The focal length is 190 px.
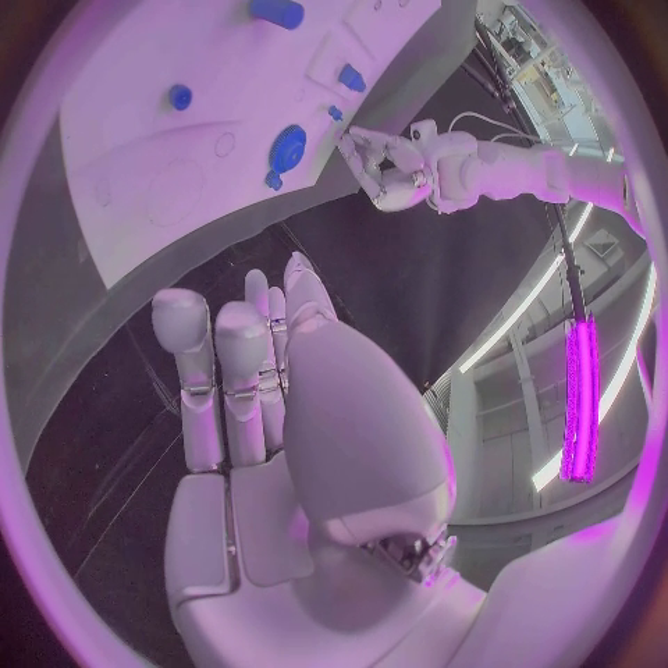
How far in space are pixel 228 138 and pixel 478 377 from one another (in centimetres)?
337.8

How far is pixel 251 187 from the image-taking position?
213 mm

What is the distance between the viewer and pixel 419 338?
99.5cm

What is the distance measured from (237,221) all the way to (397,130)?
22.67 inches

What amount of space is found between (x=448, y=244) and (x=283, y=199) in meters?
0.777

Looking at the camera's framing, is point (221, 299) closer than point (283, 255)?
Yes

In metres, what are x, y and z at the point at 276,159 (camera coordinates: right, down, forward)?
(-0.065, -0.177, 0.194)

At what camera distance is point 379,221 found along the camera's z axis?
2.521ft

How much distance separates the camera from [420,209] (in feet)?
2.287

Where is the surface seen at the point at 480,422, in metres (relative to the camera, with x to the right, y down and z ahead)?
(2.380, 1.111, 2.181)

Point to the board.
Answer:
[153,98]

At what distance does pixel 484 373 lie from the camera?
7.409 feet

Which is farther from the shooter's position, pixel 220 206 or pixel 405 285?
pixel 405 285

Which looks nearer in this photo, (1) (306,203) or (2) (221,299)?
(1) (306,203)

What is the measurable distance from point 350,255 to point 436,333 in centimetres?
59.6

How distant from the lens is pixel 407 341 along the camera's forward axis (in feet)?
3.341

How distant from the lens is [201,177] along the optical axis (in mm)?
137

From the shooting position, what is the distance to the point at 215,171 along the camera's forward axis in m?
0.147
